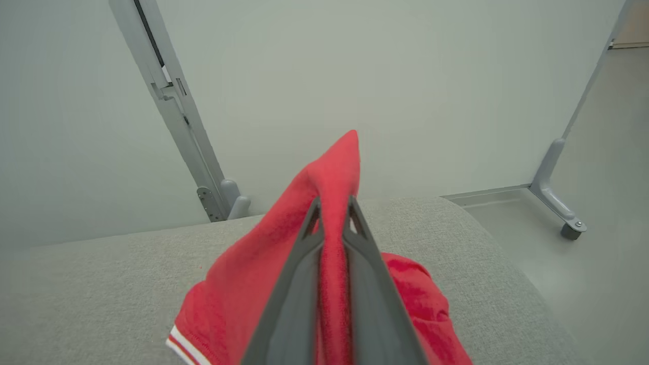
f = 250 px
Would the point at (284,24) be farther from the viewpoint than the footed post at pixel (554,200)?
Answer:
no
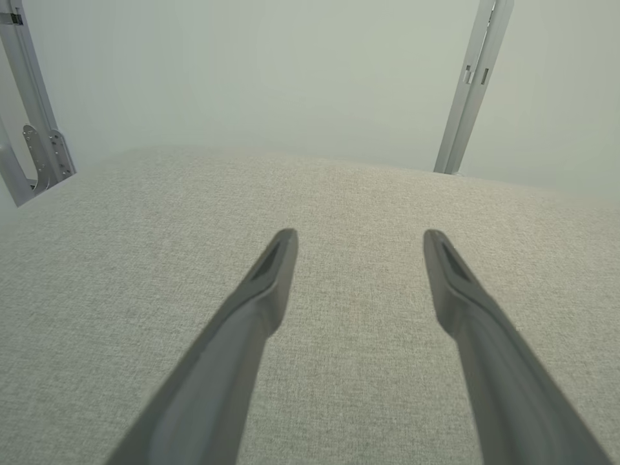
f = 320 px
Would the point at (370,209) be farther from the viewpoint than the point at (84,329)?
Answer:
yes
